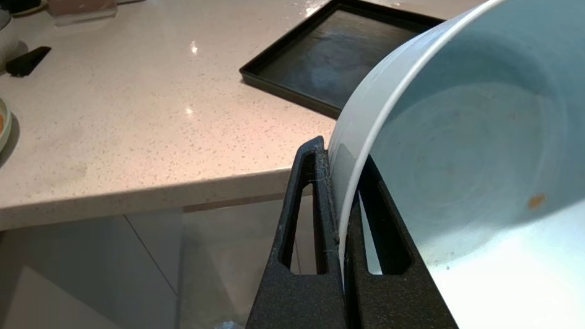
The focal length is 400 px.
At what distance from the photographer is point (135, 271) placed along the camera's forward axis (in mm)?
832

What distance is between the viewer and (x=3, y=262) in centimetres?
46.2

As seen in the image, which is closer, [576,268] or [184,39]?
[576,268]

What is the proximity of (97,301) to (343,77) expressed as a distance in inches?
21.02

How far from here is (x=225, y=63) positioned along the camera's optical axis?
559 millimetres

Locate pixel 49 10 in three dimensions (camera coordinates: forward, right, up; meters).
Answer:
(0.706, -0.422, 0.269)

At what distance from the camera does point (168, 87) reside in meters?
0.529

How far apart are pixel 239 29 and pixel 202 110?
7.63 inches

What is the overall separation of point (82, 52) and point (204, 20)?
189 mm

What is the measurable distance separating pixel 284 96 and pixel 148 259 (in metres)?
0.611

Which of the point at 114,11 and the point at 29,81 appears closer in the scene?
the point at 29,81

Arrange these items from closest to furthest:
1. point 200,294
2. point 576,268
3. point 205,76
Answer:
point 576,268, point 205,76, point 200,294

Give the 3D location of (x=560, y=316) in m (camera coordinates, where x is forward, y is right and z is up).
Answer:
(0.190, 0.130, -0.074)

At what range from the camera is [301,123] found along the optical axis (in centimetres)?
46.3

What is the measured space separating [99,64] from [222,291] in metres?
0.801

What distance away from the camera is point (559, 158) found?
0.683 feet

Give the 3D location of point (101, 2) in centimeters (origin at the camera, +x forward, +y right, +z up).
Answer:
(66.7, -31.4, 26.7)

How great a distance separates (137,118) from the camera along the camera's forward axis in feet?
1.609

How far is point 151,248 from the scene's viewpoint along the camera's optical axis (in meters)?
0.946

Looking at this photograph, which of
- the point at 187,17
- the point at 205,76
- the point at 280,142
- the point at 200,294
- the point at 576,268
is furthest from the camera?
the point at 200,294

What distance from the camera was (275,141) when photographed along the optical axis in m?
0.447

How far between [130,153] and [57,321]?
0.938 ft

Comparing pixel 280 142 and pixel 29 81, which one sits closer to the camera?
pixel 280 142
